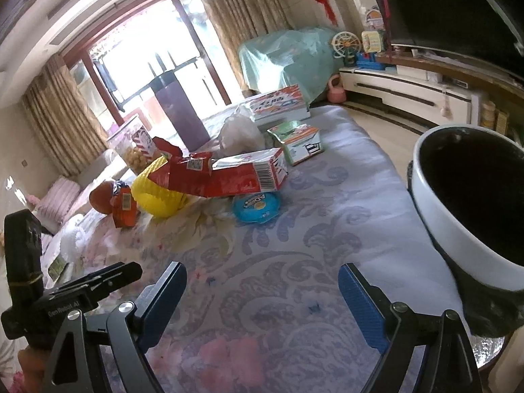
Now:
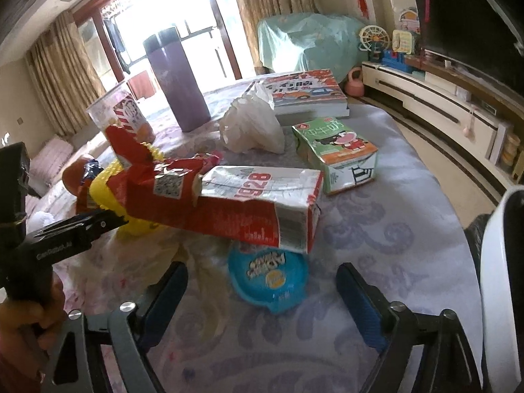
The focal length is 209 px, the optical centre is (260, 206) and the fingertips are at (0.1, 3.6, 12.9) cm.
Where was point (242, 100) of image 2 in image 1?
[231, 118]
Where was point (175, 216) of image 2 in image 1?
[198, 185]
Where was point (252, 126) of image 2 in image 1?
[240, 134]
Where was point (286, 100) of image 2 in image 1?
[263, 114]
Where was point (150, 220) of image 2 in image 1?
[182, 192]
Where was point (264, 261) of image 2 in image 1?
[253, 199]
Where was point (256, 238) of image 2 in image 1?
[247, 189]
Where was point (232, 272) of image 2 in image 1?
[235, 214]
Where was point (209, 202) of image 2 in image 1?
[218, 172]
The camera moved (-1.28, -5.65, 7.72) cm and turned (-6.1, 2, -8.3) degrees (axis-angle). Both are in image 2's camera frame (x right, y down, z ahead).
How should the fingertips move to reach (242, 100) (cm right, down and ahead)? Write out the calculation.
Same point in image 1: (231, 118)
Lens distortion: significant, but it mostly cancels in the depth
Corrected for the turn = (231, 118) rotated by (6.1, -2, 8.3) degrees = (237, 86)
Disparity in y = 86 - 100 = -14 px
Pixels from centre = 86 - 206 = -120 px
Depth = (focal length * move down - pixels from centre * move ahead) / disparity = (209 * (-5.65) - (-120) * 7.72) / (-14) = (-1180.85 - (-926.4)) / (-14) = -254.45 / (-14) = 18.2 cm
Right of the camera: about -1.8 cm
Down from the camera: about -10.3 cm
Offset = (right, down, depth) - fingertips = (-1.8, -10.3, 18.2) - (0.1, 3.6, 12.9) = (-1.9, -13.9, 5.3) cm
Would closing now pinch that exact spot? no
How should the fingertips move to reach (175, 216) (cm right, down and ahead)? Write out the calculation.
Same point in image 1: (198, 185)
Lens distortion: small
Corrected for the turn = (198, 185) rotated by (6.1, -2, 8.3) degrees = (194, 152)
Disparity in y = 152 - 216 = -64 px
Pixels from centre = 152 - 206 = -54 px
Depth = (focal length * move down - pixels from centre * move ahead) / disparity = (209 * (-5.65) - (-54) * 7.72) / (-64) = (-1180.85 - (-416.88)) / (-64) = -763.97 / (-64) = 11.9 cm
Right of the camera: about -5.2 cm
Down from the camera: about 0.6 cm
Offset = (right, down, depth) - fingertips = (-5.2, 0.6, 11.9) - (0.1, 3.6, 12.9) = (-5.3, -3.0, -1.0) cm
Would closing now pinch that exact spot? no
